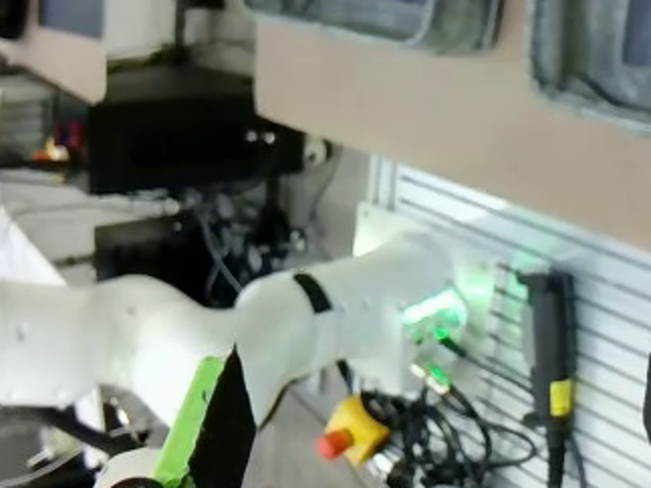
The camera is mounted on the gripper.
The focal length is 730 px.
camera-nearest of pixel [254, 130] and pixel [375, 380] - Pixel [375, 380].
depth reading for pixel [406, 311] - 33.1 inches.
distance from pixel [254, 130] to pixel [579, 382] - 57.8 inches.
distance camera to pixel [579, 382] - 29.9 inches.
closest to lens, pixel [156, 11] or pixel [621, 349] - Pixel [621, 349].
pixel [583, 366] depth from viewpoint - 29.6 inches.
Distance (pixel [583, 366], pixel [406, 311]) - 8.2 inches.
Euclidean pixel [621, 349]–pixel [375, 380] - 12.2 inches.
